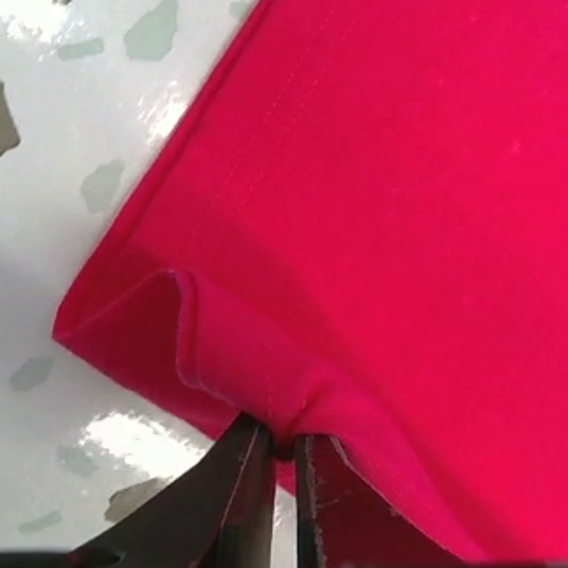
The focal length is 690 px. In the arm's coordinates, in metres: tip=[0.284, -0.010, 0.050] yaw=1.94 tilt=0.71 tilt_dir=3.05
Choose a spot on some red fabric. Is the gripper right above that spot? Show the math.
Red fabric: pixel (505, 213)
Spot straight below the gripper: (235, 366)
Gap right in the picture ≈ 0.084 m
Gap up in the picture ≈ 0.038 m
Picture right, in the arm's axes = (cos(yaw), sin(yaw)) = (cos(1.94), sin(1.94)) = (-0.361, 0.933)
Picture up, in the arm's axes = (-sin(yaw), cos(yaw)) = (-0.933, -0.361)
Move = gap right · picture right + gap up · picture up = 0.084 · (-0.361, 0.933) + 0.038 · (-0.933, -0.361) = (-0.066, 0.065) m
Target = tip + move = (0.284, -0.010) + (-0.066, 0.065) = (0.218, 0.055) m
Length of the move = √((-0.066)² + 0.065²) = 0.093 m
Lined up (within 0.02 m)? 0.093 ≥ 0.02, so no
